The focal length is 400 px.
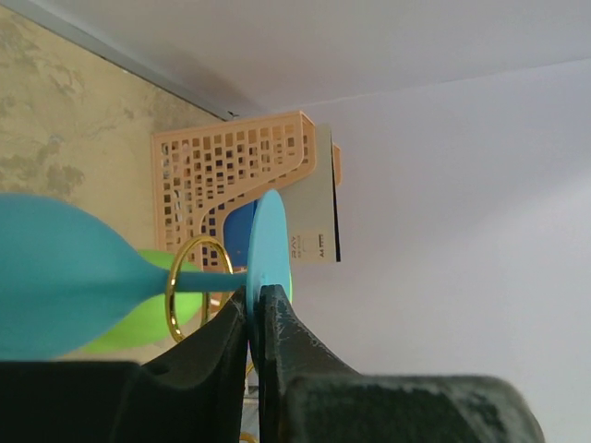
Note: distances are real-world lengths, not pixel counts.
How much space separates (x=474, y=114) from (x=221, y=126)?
594mm

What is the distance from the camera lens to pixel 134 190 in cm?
63.7

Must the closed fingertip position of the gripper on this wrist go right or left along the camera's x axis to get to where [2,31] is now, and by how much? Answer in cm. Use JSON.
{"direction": "left", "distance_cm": 32.0}

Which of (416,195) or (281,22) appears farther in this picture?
(416,195)

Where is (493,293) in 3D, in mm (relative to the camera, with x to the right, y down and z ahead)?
(441, 159, 891)

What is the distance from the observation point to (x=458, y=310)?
91.4 cm

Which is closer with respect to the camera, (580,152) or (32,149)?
(32,149)

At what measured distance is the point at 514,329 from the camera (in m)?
0.88

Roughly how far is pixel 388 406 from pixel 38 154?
0.55 metres

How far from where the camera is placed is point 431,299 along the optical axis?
3.058ft

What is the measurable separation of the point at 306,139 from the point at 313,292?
0.47 meters

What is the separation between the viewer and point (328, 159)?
0.67 metres

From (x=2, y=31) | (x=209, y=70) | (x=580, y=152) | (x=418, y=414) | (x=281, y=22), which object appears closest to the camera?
(x=418, y=414)

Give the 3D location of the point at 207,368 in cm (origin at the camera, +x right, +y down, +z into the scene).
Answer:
(-1.7, 2.7, 7.3)

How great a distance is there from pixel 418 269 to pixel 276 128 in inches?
20.57

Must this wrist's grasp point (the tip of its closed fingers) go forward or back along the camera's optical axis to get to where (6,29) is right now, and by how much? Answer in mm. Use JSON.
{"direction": "forward", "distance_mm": 294}

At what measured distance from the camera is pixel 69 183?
0.51 metres

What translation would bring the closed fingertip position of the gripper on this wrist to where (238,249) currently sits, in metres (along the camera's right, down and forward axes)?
(-0.091, 0.025, 0.571)

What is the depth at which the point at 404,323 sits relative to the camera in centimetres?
95.0

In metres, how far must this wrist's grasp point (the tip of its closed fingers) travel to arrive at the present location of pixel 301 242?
0.54

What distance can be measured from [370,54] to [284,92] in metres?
0.23

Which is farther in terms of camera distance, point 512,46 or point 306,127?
point 512,46

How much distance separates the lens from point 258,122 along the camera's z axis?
628 millimetres

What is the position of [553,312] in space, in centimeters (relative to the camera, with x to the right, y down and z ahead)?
(55.0, 19.4, 85.3)

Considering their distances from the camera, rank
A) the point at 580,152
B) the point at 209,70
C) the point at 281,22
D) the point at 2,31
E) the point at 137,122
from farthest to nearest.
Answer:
1. the point at 580,152
2. the point at 209,70
3. the point at 137,122
4. the point at 281,22
5. the point at 2,31

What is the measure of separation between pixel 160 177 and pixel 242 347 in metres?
0.63

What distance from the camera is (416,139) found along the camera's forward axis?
0.95 meters
